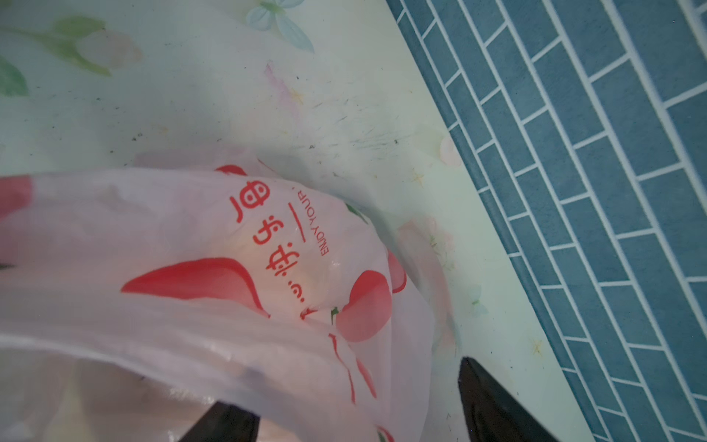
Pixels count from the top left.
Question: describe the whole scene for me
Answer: A thin whitish plastic bag with red printing lies open on a pale, flower-patterned surface that has some marks on it. To the right is a blue-grey brick pattern with light lines. Dark gripper tips show at the bottom edge.

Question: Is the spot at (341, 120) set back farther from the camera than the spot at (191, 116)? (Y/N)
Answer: Y.

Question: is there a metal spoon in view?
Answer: No, no spoon visible.

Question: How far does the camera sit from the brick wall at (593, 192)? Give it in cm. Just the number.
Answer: 33.8

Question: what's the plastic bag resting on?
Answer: The bag is on a pale surface with a floral pattern.

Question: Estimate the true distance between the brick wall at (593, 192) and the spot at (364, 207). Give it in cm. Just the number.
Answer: 31.2

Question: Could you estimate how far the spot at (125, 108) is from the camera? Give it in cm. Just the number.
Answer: 23.2

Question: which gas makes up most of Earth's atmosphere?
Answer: Nitrogen

